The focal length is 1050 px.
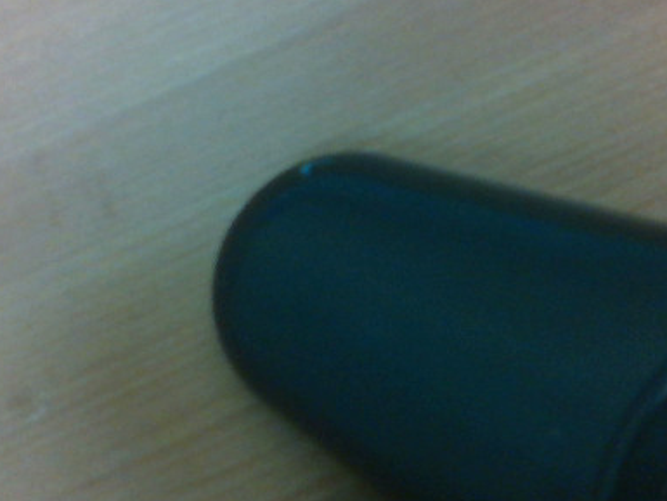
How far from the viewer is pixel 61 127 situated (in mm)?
125

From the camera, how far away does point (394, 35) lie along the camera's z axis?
125mm

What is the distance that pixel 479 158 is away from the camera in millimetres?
127

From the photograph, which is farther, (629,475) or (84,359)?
(84,359)

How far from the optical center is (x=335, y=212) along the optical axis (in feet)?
0.368

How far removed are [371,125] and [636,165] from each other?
3.3cm

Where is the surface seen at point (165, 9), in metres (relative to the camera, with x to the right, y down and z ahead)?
(-0.020, -0.028, 0.124)

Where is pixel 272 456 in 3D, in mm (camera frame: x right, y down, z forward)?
(-7, 25, 129)

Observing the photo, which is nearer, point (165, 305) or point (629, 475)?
point (629, 475)

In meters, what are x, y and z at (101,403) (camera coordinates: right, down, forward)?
(-0.028, 0.019, 0.128)

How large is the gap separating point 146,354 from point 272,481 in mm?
22

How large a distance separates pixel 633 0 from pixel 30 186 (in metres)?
0.075

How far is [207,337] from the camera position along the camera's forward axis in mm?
127

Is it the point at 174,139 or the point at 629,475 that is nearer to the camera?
the point at 629,475

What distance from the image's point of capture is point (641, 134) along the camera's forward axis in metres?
0.127

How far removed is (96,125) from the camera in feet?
0.409

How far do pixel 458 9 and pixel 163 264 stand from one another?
4.7 cm

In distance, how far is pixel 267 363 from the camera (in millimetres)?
115

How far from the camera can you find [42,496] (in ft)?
0.422
